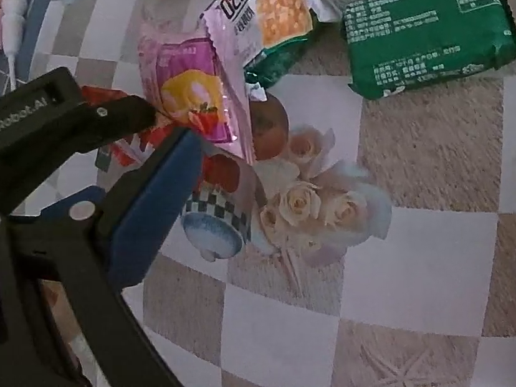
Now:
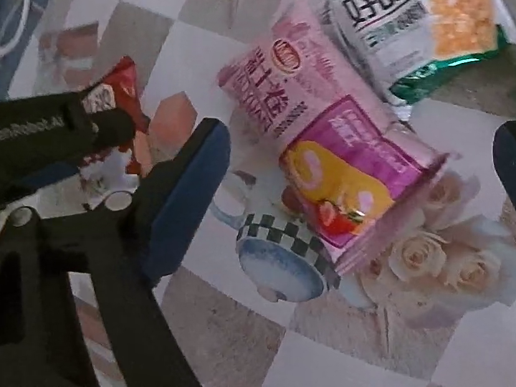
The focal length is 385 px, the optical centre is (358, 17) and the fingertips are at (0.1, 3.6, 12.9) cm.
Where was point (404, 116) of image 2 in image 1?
[259, 95]
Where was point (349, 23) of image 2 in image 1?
[208, 35]
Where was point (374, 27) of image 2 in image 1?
[223, 34]
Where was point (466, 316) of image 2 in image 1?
[349, 252]
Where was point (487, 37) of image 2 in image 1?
[305, 20]
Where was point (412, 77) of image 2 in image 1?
[251, 65]
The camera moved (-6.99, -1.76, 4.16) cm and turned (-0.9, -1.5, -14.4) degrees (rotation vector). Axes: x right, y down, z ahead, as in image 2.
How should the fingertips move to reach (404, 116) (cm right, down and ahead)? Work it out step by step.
Same point in image 1: (259, 95)
Lens distortion: small
With the camera's turn undone = (259, 95) rotated by (0.9, 1.5, 14.4) degrees = (254, 63)
Shift in x = 254 − 404 = -150 px
Pixels from centre = 254 − 358 = -104 px
Depth = (focal length × move right − pixels from centre × move ahead) ÷ shift = (385 × (-6.99) − (-104) × 4.16) ÷ (-150) = (-2691.15 − (-432.64)) ÷ (-150) = -2258.51 ÷ (-150) = 15.1 cm
Right of the camera ≈ 1.9 cm
Down from the camera ≈ 4.0 cm
From the fingertips = (right, down, depth) − fingertips = (1.9, 4.0, 15.1) − (0.1, 3.6, 12.9) = (1.8, 0.4, 2.2) cm
Is that point where the fingertips would close? no
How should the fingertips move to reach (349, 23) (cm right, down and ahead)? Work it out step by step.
Same point in image 1: (208, 35)
Lens distortion: too large to triangulate
Estimated depth ≈ 16.0 cm
Right of the camera = (x − centre x) × depth ÷ focal length = (349 − 358) × 16.0 ÷ 385 = -0.4 cm
Down from the camera = (y − centre y) × depth ÷ focal length = (23 − 17) × 16.0 ÷ 385 = 0.2 cm
From the fingertips = (right, down, depth) − fingertips = (-0.4, 0.2, 16.0) − (0.1, 3.6, 12.9) = (-0.5, -3.4, 3.1) cm
Is that point where the fingertips would close? no
